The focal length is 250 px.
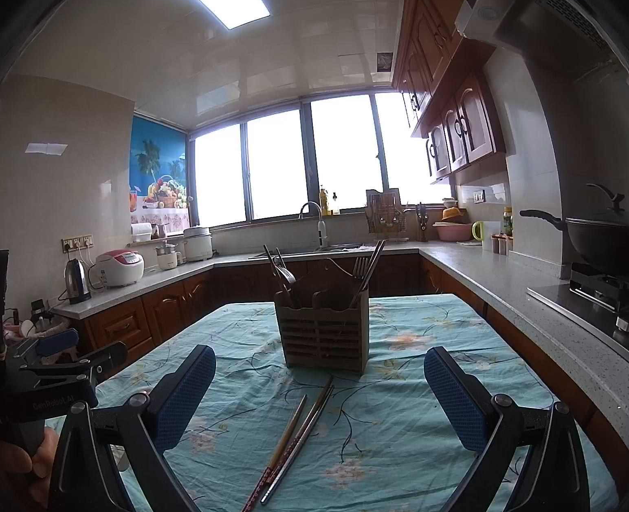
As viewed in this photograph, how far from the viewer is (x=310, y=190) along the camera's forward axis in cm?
225.6

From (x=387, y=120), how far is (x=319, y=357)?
7.509ft

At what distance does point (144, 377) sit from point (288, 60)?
2056 millimetres

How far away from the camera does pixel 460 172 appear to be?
1.50m

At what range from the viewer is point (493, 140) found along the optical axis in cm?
76.2

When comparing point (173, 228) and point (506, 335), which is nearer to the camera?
point (506, 335)

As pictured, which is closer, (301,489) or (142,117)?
(301,489)

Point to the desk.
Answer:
[456,475]

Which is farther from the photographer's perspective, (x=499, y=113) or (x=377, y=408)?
(x=499, y=113)

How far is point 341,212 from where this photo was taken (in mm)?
2156

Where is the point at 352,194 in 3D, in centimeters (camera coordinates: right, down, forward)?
(34.0, -55.1, 220.1)

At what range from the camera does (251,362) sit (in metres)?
0.43

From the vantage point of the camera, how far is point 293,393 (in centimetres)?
33.9

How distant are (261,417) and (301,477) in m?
0.12

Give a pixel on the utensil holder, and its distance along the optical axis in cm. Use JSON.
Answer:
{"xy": [323, 335], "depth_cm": 38.9}

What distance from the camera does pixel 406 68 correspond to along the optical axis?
140.2 cm

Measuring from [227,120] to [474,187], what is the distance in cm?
242.2

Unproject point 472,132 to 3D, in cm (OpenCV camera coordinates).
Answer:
(77.4, -62.7, 95.5)

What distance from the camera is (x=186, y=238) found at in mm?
2020
